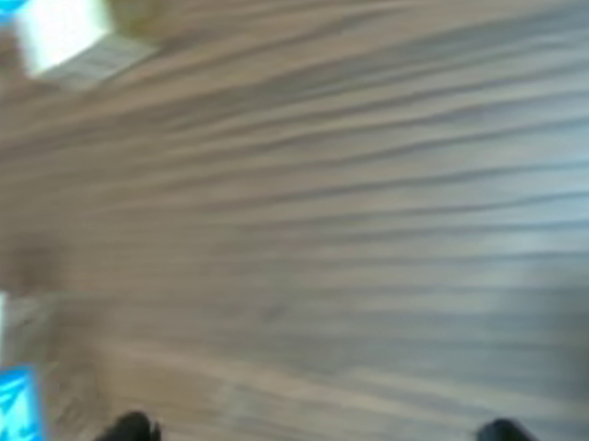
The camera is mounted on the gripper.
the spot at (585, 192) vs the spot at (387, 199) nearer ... spot at (585, 192)
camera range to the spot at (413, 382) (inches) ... 8.9
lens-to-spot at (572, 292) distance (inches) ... 7.9
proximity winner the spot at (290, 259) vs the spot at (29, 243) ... spot at (290, 259)
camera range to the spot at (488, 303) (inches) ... 8.4
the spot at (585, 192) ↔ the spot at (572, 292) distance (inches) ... 1.1
